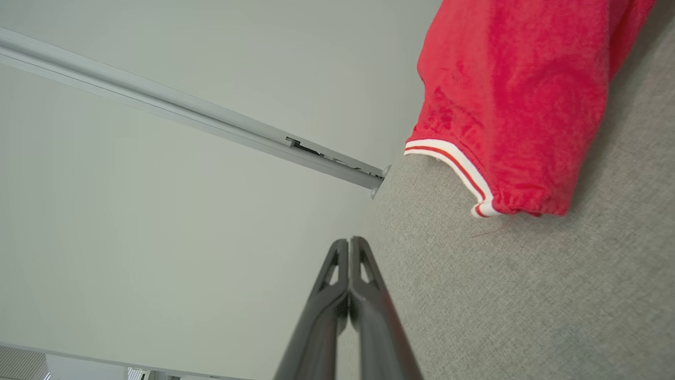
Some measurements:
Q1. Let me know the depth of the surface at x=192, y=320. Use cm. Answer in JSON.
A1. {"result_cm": 93.0}

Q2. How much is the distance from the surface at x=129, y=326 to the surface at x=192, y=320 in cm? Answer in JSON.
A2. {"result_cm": 20.1}

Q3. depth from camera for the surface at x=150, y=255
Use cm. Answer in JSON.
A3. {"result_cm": 82.1}

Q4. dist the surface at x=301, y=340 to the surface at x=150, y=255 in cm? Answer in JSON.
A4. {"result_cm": 93.9}

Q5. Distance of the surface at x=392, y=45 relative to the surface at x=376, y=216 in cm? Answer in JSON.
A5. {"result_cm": 42.3}

